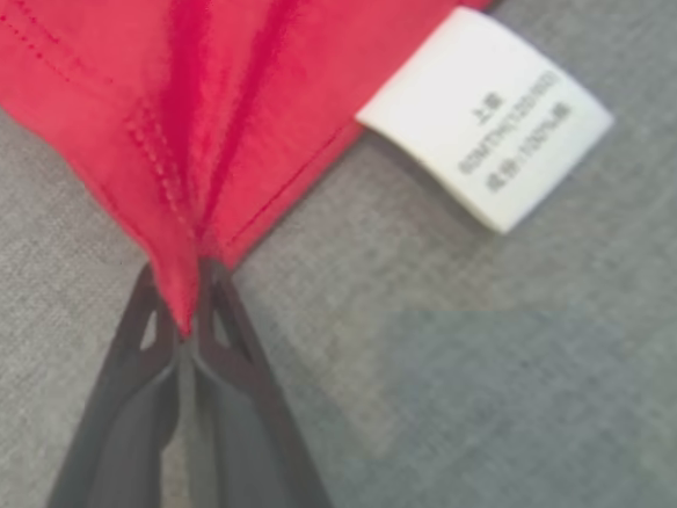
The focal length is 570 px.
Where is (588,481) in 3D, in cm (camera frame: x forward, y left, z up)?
(10.5, -3.9, -3.7)

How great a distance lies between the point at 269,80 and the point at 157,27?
2.5 centimetres

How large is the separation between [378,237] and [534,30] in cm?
4.9

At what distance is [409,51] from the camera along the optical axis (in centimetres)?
10.6

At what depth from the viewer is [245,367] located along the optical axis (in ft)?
0.256

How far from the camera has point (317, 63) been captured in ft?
0.353

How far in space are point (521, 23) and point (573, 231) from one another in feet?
0.133

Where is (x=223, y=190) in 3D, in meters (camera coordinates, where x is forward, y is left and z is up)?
(0.106, 0.021, 0.012)

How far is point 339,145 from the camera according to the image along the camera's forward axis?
0.349 feet

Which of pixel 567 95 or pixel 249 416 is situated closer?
pixel 249 416

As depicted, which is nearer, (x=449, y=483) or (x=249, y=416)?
(x=249, y=416)

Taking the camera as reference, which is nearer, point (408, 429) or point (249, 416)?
point (249, 416)

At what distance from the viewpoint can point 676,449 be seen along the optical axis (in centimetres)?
10.6

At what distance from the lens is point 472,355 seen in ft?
0.352

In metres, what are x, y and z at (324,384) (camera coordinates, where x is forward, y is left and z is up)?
(0.106, 0.003, -0.023)

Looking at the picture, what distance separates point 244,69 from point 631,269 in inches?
2.98

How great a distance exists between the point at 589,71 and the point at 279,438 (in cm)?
8.9

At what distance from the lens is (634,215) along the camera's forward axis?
112 millimetres

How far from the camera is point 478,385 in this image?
0.106m

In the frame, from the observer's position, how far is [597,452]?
10.6 cm
